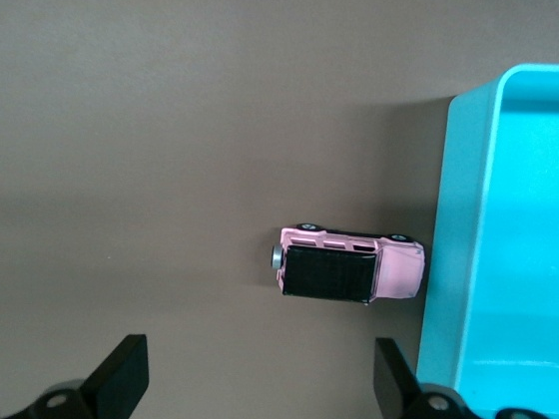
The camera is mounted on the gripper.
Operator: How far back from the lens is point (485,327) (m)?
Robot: Somewhere near 0.332 m.
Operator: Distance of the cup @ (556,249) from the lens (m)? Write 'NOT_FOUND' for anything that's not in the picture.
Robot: NOT_FOUND
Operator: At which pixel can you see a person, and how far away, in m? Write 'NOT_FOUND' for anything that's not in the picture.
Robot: NOT_FOUND
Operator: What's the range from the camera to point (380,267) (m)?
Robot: About 0.285 m from the camera.
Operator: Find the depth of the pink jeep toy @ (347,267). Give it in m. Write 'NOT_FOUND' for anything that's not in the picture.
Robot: Roughly 0.274 m from the viewpoint.
